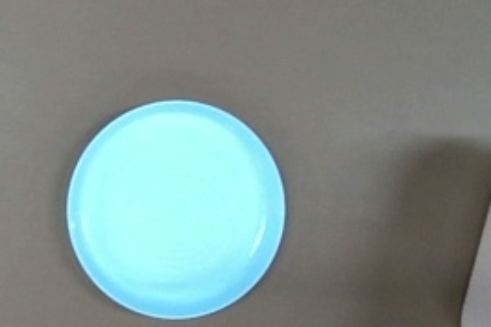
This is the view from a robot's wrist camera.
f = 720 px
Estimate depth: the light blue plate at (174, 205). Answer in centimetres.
Around 62.5 cm
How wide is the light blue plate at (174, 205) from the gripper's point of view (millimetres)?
Around 185 mm
